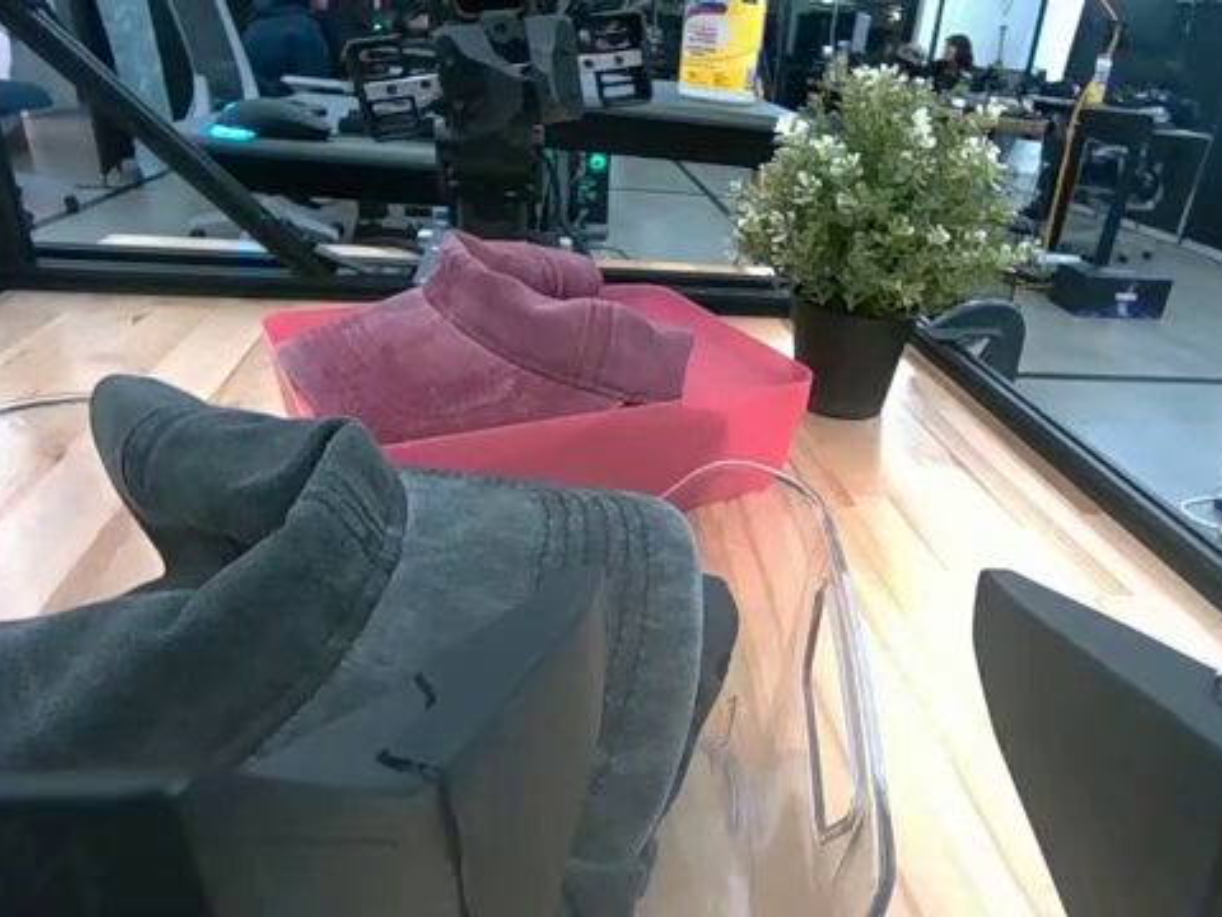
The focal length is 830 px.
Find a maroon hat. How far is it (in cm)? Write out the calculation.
Location: (469, 355)
Edges: (280, 366), (635, 310)
Apparent size = √((635 - 280)² + (366 - 310)²) = 359 px
True size ≈ 16.8 cm
Depth = focal length × true size / apparent size = 830 × 16.8 / 359 = 38.8 cm
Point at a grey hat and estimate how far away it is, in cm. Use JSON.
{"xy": [347, 561], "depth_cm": 18.3}
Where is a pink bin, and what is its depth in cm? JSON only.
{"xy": [622, 449], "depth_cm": 39.8}
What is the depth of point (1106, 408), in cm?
320.0
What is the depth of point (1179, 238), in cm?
500.5
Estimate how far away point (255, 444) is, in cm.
21.0
